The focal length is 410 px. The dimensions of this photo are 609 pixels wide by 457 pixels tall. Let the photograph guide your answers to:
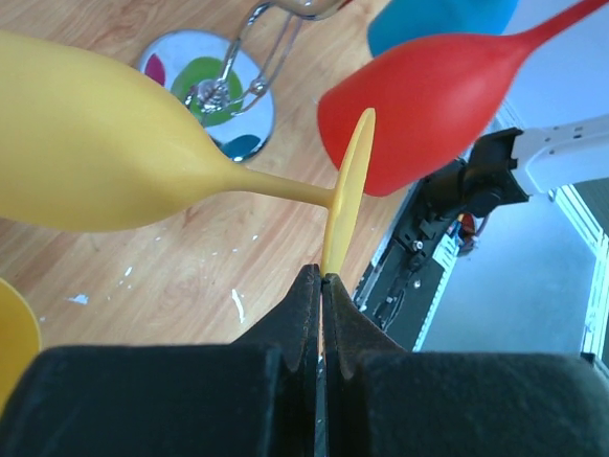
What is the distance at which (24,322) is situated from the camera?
0.19m

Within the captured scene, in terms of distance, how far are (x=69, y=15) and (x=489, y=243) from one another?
618 millimetres

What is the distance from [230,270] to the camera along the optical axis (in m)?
0.41

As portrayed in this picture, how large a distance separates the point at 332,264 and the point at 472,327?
52.6 centimetres

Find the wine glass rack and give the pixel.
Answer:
(206, 90)

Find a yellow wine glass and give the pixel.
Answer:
(97,149)

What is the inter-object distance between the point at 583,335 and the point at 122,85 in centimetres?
90.5

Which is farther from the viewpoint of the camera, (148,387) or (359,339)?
(359,339)

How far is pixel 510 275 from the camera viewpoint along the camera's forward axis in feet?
2.18

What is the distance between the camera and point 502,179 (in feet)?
1.50

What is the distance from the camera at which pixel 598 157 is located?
15.11 inches

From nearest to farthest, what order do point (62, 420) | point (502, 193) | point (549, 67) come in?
point (62, 420) → point (502, 193) → point (549, 67)

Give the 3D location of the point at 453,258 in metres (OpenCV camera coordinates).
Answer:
(0.220, 0.045, 0.593)

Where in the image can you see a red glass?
[442,90]

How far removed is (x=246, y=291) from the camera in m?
0.41

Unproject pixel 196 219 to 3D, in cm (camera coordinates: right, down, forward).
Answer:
(-10.4, -0.9, 39.9)

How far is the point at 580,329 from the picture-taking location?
0.77 metres

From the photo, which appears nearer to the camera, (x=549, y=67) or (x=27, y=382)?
(x=27, y=382)

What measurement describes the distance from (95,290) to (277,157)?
0.23 meters

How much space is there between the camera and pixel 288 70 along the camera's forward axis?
1.598 ft
